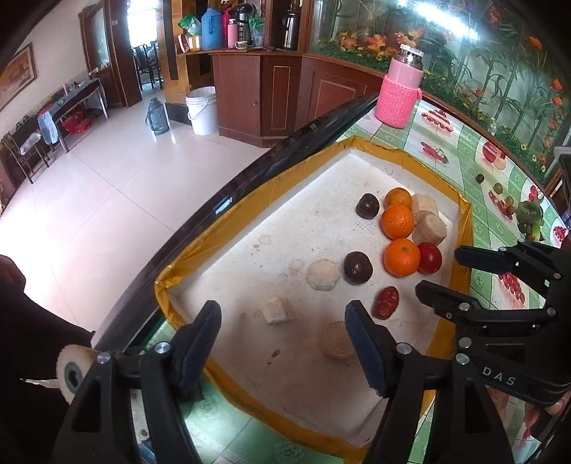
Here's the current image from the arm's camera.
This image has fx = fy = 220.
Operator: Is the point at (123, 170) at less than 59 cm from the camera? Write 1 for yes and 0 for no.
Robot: 0
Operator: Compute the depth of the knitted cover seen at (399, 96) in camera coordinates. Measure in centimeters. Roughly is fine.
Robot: 30 cm.
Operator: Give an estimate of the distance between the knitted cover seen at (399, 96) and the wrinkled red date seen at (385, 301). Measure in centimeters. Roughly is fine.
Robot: 38 cm.
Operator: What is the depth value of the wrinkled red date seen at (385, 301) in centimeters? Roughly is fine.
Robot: 16 cm.
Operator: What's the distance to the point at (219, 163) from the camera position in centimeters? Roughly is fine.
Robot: 138 cm.
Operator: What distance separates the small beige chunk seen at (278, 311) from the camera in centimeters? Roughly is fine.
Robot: 14 cm.
